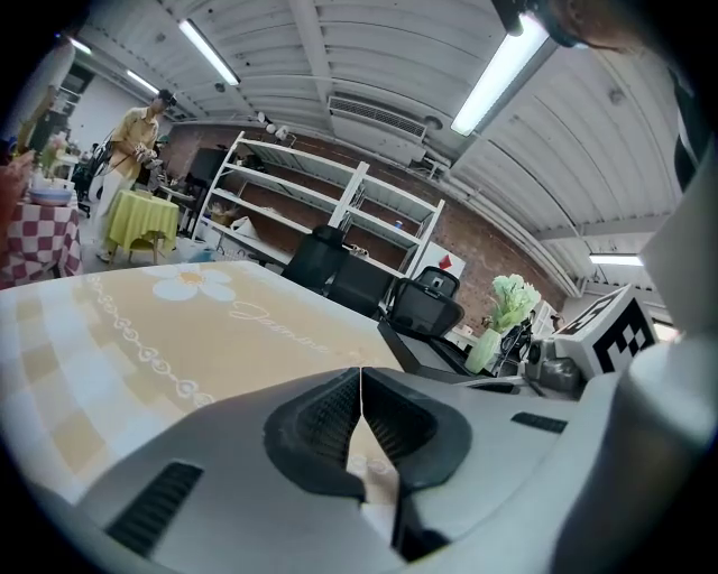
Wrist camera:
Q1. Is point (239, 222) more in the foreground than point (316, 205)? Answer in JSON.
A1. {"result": true}

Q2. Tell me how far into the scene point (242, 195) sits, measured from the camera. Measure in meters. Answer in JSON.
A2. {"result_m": 2.30}

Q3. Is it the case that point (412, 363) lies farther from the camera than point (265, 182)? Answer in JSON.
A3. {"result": false}

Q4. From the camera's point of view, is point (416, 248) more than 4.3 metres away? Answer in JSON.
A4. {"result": false}

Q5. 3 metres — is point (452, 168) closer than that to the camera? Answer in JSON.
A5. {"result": true}

